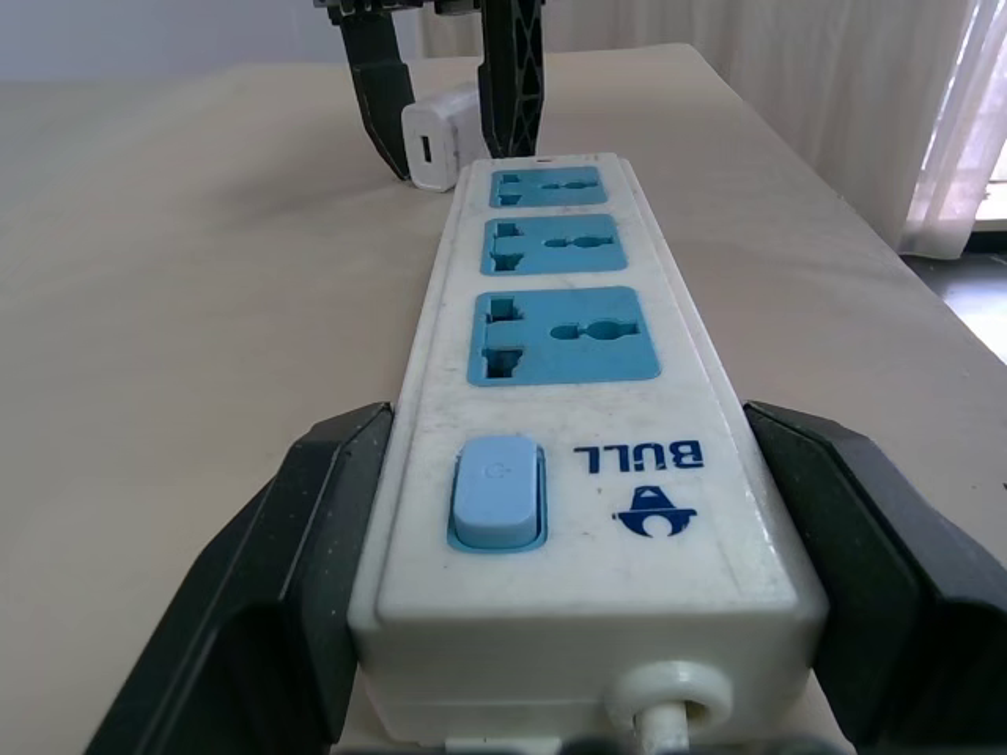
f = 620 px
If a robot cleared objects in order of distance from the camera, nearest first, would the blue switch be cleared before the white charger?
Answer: yes
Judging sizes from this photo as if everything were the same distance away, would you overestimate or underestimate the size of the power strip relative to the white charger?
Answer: overestimate
